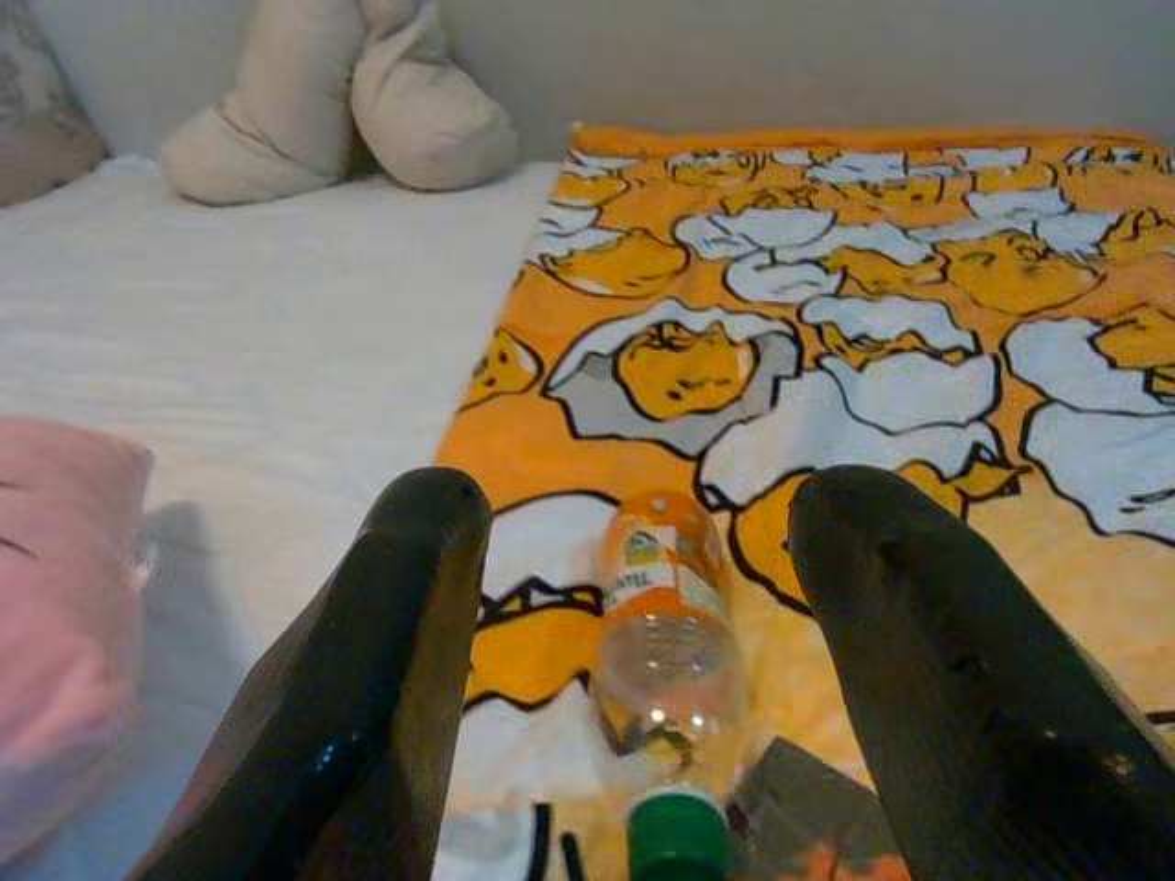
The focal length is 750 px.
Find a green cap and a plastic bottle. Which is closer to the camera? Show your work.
Green cap: pixel (680, 839), depth: about 21.6 cm
Plastic bottle: pixel (671, 680), depth: about 26.5 cm
Depths: 21.6 < 26.5
Answer: green cap
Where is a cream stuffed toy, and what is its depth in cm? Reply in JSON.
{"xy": [333, 68], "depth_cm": 94.4}
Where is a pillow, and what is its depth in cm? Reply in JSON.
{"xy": [70, 481], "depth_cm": 31.4}
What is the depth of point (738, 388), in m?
0.521
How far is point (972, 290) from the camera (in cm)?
63.9
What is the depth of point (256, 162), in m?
0.970
